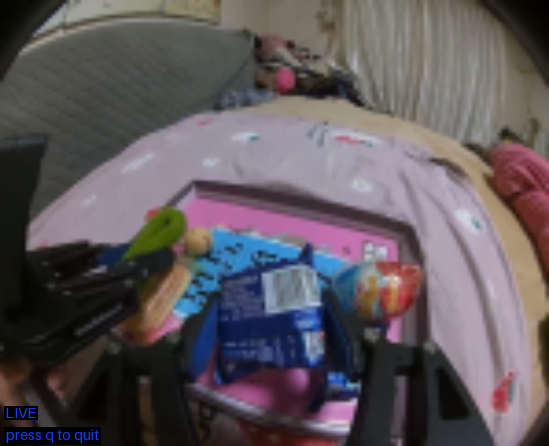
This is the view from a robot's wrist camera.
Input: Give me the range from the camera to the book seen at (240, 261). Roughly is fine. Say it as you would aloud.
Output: twenty-two centimetres
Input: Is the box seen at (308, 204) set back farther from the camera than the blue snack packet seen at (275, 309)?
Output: yes
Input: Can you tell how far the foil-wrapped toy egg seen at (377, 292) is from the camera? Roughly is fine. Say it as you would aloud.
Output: fourteen centimetres
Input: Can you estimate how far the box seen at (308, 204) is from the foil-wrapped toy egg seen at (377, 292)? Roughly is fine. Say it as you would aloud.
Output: fourteen centimetres
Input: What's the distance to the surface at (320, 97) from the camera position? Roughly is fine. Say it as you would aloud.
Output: one hundred twenty-nine centimetres
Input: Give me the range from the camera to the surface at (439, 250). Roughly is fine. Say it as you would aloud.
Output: twenty-one centimetres
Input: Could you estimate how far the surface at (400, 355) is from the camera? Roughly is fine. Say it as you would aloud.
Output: six centimetres
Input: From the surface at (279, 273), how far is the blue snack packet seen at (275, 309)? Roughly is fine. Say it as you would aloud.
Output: two centimetres
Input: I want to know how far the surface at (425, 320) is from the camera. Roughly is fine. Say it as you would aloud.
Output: thirteen centimetres
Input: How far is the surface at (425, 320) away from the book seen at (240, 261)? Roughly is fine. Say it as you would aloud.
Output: nineteen centimetres
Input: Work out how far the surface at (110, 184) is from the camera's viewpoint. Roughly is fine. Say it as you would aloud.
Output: thirty-four centimetres
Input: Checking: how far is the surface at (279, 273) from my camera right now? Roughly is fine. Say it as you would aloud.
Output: ten centimetres
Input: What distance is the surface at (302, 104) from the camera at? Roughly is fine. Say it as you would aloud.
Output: ninety-five centimetres
